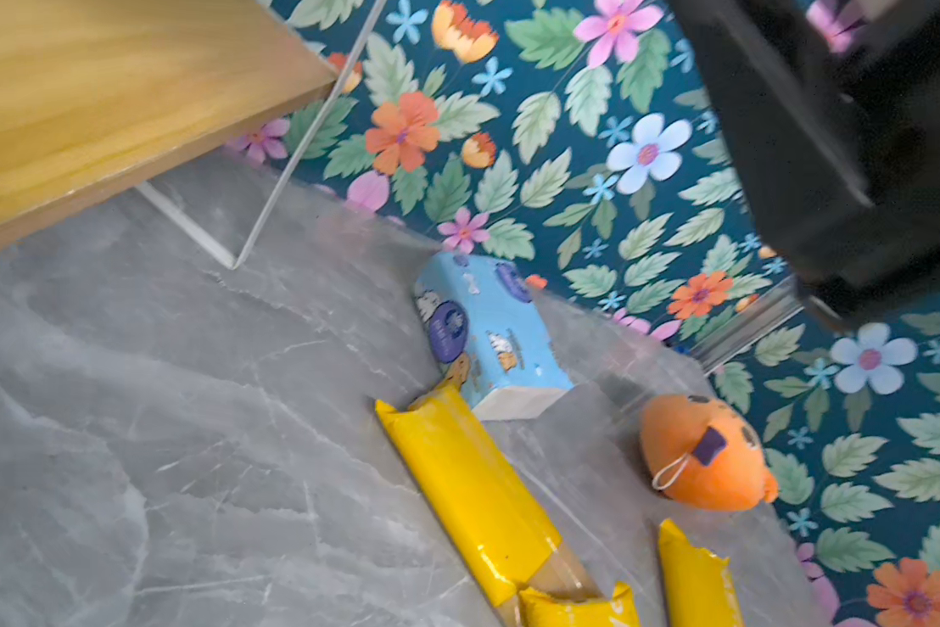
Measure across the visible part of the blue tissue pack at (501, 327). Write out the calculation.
Actual span ≈ 10.2 cm
Edge pixels: (436, 358), (538, 311)
Span in pixels = √((538 − 436)² + (358 − 311)²) = 112 px
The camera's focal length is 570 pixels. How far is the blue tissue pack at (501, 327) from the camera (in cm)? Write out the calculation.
Distance from the camera = focal length × actual span / span in pixels = 570 × 10.2 / 112 = 51.9 cm
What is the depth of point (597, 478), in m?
0.541
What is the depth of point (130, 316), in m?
0.359
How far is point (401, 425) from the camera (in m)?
0.406
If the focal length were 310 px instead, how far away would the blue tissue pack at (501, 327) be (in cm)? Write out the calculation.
Distance from the camera = focal length × actual span / span in pixels = 310 × 10.2 / 112 = 28.2 cm
